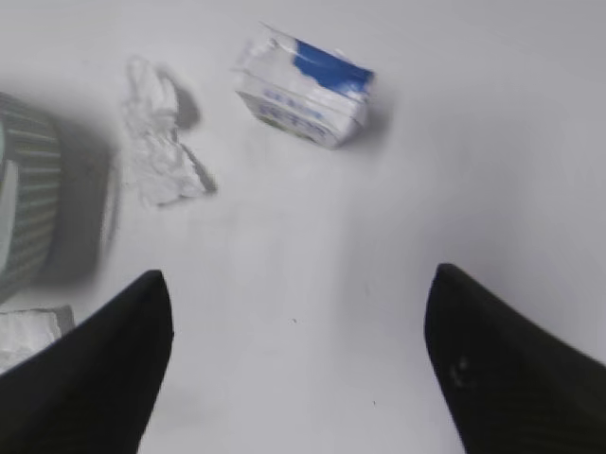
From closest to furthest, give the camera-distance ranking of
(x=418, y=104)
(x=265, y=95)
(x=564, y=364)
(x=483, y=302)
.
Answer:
(x=564, y=364) → (x=483, y=302) → (x=265, y=95) → (x=418, y=104)

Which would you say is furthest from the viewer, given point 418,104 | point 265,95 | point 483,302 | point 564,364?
point 418,104

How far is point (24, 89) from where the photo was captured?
0.340 meters

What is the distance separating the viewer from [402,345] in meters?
0.350

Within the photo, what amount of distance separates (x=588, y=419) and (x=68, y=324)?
13.61 inches

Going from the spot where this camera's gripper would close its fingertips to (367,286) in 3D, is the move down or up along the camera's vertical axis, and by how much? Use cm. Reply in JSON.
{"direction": "down", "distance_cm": 3.1}

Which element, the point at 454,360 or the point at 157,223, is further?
the point at 157,223

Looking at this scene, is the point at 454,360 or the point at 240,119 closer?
the point at 454,360

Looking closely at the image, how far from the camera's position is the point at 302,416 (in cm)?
35.9

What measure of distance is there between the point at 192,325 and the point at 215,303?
0.025m

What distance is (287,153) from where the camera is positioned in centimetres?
33.7

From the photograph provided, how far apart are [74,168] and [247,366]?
0.196 m

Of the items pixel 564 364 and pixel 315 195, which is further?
pixel 315 195

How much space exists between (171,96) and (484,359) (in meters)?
0.294

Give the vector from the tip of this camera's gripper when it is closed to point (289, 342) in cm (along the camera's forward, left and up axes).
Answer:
(23.2, 1.1, -7.6)

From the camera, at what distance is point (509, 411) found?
0.260 feet

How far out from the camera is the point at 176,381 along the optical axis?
0.360 m

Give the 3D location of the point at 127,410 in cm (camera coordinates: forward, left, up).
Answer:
(9.5, 3.6, -4.0)

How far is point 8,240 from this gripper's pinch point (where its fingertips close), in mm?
218

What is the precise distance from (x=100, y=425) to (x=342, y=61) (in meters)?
0.197

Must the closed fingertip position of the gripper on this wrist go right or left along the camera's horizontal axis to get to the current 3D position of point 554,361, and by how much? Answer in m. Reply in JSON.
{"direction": "right", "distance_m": 0.042}

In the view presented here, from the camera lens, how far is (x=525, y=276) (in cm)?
34.0

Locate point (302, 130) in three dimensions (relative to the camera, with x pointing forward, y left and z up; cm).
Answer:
(28.8, 0.2, 5.0)

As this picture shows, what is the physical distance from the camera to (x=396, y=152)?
334mm

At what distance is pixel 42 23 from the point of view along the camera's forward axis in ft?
1.095

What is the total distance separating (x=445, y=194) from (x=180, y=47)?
0.709 feet

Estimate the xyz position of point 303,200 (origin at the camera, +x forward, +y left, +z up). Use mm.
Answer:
(340, 1, 7)
